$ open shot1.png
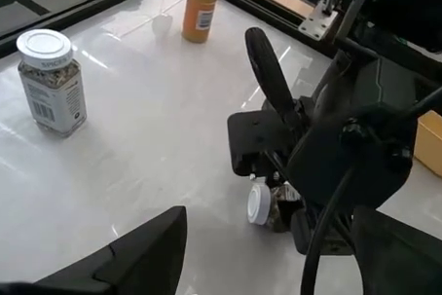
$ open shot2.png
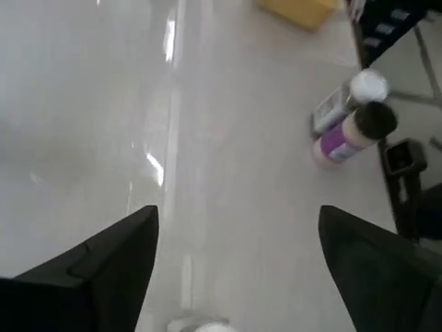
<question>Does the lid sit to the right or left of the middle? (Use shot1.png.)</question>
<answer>Left.</answer>
